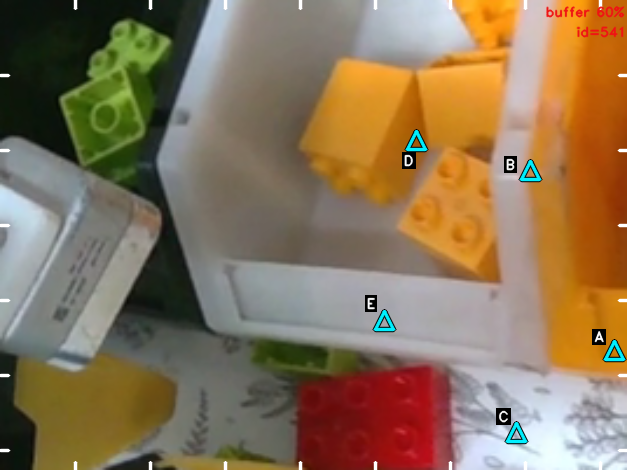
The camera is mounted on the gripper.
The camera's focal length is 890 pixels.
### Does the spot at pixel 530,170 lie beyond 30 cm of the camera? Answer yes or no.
no

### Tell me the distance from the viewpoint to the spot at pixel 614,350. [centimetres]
23.8

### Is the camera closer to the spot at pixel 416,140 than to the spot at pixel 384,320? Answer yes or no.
no

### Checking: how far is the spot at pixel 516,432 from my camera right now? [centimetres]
28.1

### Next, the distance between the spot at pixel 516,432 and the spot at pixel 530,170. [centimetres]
9.9

